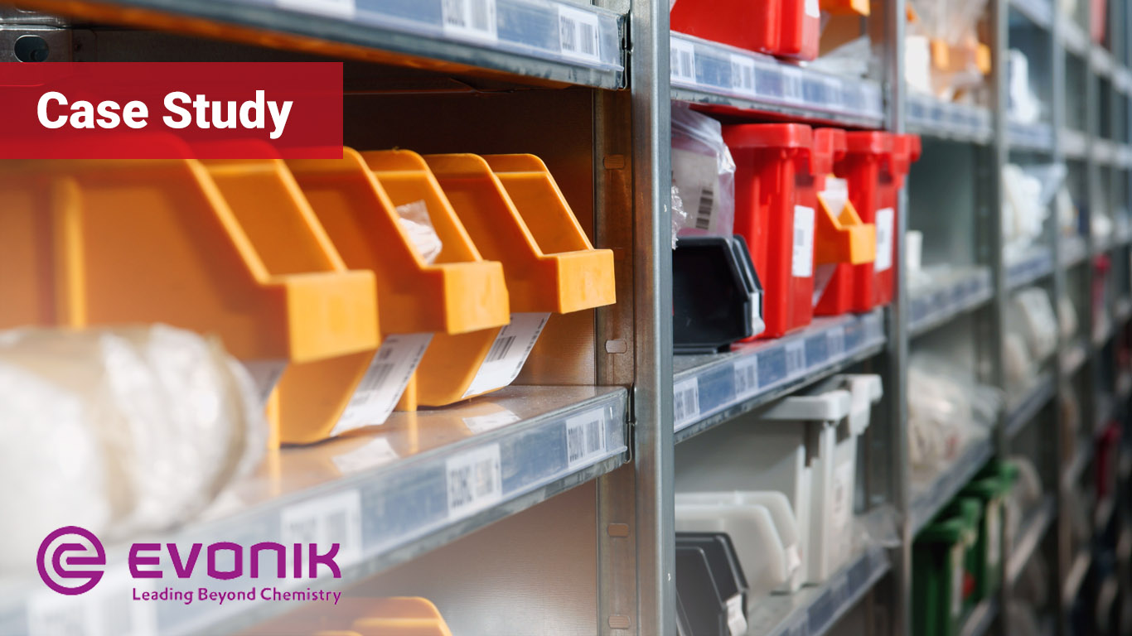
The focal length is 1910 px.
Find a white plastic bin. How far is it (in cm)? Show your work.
Location: (749, 534)
Edges: (682, 493), (800, 574)
Size in pixels = sqrt((800 - 682)^2 + (574 - 493)^2) = 143 px
True size: about 15.2 cm
Depth = focal length * true size / size in pixels = 1910 * 15.2 / 143 = 203.0 cm
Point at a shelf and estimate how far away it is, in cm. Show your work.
Location: (767, 369)
Edges: (674, 405), (883, 324)
Size in pixels = sqrt((883 - 674)^2 + (405 - 324)^2) = 224 px
True size: about 21.8 cm
Depth = focal length * true size / size in pixels = 1910 * 21.8 / 224 = 185.9 cm
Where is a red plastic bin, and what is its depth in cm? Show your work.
Location: (780, 212)
Edges: (773, 123), (785, 332)
Size in pixels = sqrt((785 - 773)^2 + (332 - 123)^2) = 209 px
True size: about 21.8 cm
Depth = focal length * true size / size in pixels = 1910 * 21.8 / 209 = 199.2 cm
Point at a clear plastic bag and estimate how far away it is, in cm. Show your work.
Location: (702, 175)
Edges: (689, 108), (713, 234)
Size in pixels = sqrt((713 - 689)^2 + (234 - 108)^2) = 128 px
True size: about 12.7 cm
Depth = focal length * true size / size in pixels = 1910 * 12.7 / 128 = 189.5 cm
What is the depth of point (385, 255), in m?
1.355
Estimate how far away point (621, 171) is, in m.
1.581
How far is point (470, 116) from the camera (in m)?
1.626
